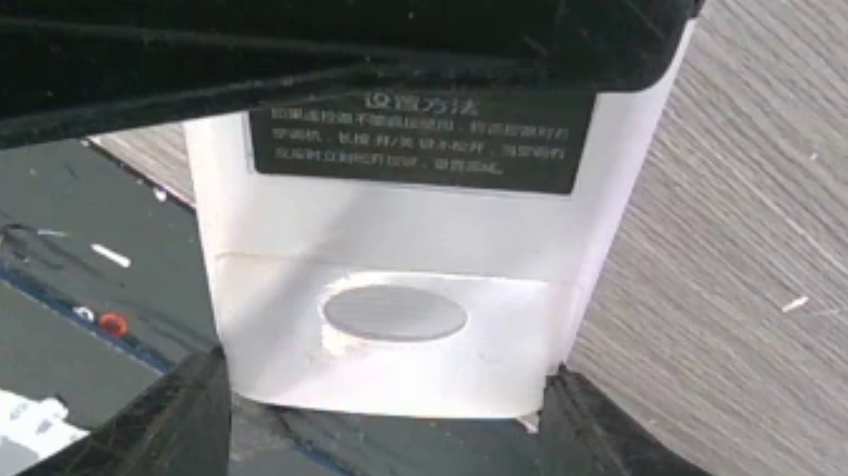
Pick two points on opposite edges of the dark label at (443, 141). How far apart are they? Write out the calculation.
Physical size: about 3.6 cm
Opposite edges: (252, 139), (582, 143)
Size in the image = sqrt((582 - 252)^2 + (143 - 139)^2) = 330 px
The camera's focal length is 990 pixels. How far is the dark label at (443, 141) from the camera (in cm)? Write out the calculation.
Distance = focal length * physical size / size in the image = 990 * 3.6 / 330 = 10.8 cm
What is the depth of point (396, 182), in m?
0.11
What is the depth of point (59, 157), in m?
0.29
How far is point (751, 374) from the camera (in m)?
0.33
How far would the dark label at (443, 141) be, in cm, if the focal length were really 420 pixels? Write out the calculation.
Distance = focal length * physical size / size in the image = 420 * 3.6 / 330 = 4.6 cm
